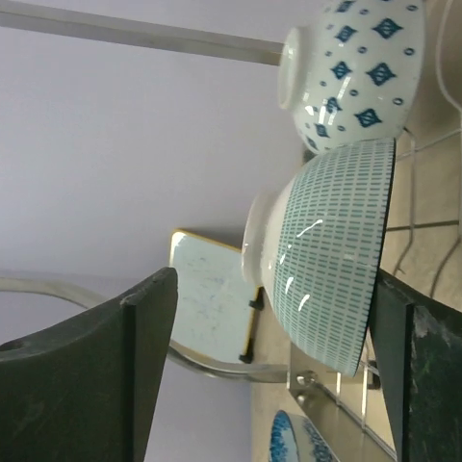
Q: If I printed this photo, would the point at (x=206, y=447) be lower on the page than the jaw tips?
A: yes
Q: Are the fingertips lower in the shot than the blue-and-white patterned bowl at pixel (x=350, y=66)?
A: yes
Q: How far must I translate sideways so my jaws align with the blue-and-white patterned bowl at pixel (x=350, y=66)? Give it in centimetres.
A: right: 4.2 cm
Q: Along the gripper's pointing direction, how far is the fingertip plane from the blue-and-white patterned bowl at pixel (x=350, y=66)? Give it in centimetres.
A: 11.2 cm
